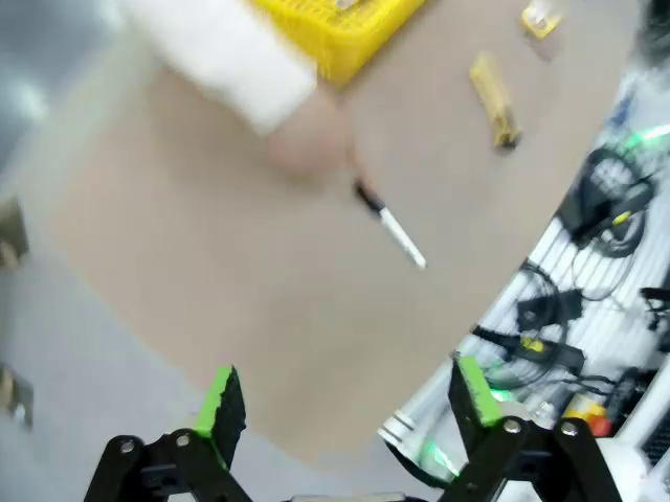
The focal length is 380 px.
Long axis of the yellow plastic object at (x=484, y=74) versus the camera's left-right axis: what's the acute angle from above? 76°.
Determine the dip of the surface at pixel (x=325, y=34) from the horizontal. 84°.
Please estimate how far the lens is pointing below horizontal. 88°.
